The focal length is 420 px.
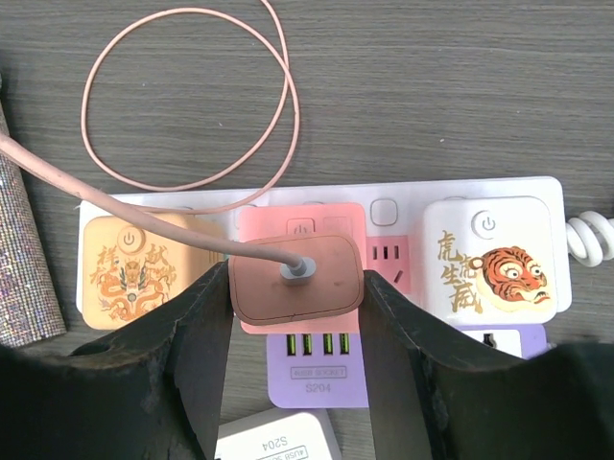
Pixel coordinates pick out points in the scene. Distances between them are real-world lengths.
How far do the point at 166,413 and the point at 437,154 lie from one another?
245mm

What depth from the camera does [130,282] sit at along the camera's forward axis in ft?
0.650

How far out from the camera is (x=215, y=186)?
29.2 cm

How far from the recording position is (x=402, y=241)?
24.3 cm

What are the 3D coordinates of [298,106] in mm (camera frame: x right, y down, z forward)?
(-6, -87, 291)

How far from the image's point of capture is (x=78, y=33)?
1.048 ft

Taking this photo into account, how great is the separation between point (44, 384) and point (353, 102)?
0.273 m

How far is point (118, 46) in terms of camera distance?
31.4 cm

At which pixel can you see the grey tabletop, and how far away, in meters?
(472, 77), 0.280 meters

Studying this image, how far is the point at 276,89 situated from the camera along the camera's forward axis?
0.295 m

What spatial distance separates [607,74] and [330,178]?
7.63 inches

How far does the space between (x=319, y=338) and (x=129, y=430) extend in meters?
0.185

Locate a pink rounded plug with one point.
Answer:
[262,292]

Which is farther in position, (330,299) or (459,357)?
(330,299)

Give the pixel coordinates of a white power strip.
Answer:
(472, 187)

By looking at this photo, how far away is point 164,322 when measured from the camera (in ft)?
0.307

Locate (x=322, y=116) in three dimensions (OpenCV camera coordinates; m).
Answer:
(0.011, -0.079, 0.289)

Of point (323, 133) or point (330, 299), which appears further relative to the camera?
point (323, 133)

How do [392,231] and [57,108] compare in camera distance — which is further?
[57,108]

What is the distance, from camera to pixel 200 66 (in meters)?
0.304
